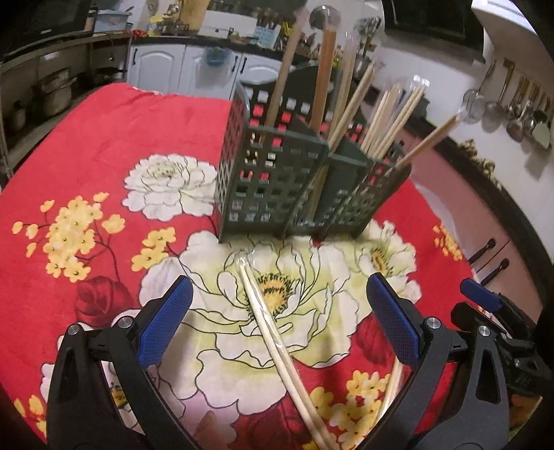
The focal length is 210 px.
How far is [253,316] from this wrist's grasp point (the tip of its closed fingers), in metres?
0.041

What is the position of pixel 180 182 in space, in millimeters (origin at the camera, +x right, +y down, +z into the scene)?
(-104, -41, 211)

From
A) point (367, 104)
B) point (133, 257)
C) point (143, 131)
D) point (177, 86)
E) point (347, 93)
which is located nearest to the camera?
point (133, 257)

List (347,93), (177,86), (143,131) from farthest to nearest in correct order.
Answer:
(177,86)
(143,131)
(347,93)

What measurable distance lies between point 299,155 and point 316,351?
14.6cm

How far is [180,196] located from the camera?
20.0cm

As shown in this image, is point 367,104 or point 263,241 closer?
point 263,241

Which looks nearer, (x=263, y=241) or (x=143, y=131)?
(x=263, y=241)

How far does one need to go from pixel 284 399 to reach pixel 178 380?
0.070 m

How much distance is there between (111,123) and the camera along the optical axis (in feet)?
0.813

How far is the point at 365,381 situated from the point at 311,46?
2.240 metres

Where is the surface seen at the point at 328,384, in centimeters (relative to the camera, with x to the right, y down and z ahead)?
(3.8, 12.1, 12.0)

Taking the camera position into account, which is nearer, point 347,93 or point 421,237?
point 347,93

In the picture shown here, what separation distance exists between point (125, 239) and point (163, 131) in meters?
0.200

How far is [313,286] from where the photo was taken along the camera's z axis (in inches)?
7.00

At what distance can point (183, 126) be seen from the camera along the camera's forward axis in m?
0.300

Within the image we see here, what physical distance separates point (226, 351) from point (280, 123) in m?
0.199

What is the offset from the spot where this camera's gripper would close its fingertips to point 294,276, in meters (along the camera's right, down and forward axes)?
(0.015, 0.013, 0.048)

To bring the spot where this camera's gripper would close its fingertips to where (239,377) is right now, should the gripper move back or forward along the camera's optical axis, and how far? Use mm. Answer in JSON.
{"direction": "back", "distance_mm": 21}

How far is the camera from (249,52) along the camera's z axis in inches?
44.86

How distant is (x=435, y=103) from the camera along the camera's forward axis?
0.825 metres

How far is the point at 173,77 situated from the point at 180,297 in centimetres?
164.5

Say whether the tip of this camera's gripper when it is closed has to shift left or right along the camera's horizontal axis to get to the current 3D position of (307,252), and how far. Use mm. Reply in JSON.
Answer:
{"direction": "right", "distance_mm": 30}

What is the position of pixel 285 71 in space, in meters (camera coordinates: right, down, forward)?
(0.007, -0.127, 0.150)

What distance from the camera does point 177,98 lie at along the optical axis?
0.397 meters

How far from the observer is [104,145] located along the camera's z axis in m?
0.210

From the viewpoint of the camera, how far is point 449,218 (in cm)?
39.5
